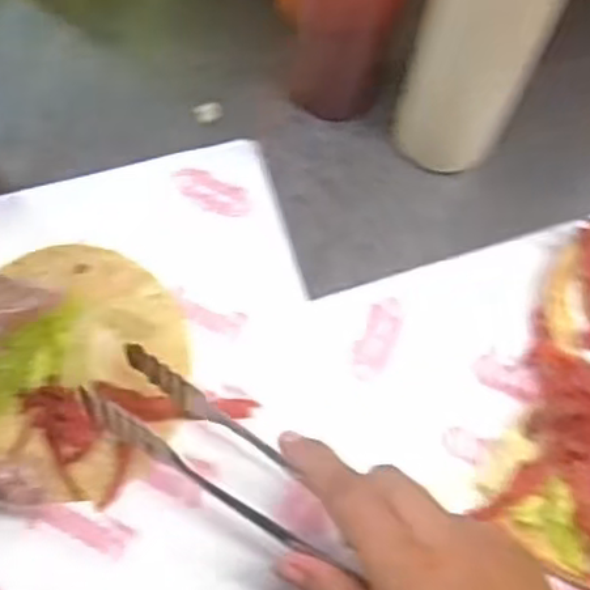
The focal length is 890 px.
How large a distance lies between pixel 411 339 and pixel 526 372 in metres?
0.064

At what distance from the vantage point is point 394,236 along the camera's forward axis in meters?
0.563

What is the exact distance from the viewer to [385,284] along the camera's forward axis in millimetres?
538

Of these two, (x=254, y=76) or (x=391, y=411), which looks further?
(x=254, y=76)

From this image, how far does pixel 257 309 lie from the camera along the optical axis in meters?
0.525

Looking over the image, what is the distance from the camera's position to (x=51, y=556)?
471 millimetres

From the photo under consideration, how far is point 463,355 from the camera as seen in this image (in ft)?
1.733

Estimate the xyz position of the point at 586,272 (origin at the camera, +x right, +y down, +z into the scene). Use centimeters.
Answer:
(15.8, -1.3, 51.6)

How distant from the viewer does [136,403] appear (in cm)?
49.3

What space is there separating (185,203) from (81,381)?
0.128 m

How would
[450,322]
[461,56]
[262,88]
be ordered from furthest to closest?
[262,88] > [450,322] > [461,56]

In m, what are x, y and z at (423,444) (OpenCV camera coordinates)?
(0.069, 0.081, 0.513)

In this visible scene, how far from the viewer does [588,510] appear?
1.536ft

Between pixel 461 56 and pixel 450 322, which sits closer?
pixel 461 56

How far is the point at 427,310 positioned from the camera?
53.5cm

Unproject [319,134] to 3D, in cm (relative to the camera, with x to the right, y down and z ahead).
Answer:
(1.5, -10.5, 58.5)

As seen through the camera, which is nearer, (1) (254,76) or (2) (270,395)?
(2) (270,395)

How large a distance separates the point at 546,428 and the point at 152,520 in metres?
0.211

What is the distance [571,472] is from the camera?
480 mm

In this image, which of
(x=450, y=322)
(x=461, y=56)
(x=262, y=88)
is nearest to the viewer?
(x=461, y=56)

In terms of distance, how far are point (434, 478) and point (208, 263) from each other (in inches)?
6.88

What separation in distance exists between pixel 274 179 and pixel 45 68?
0.171 meters

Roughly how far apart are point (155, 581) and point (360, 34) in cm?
32.6
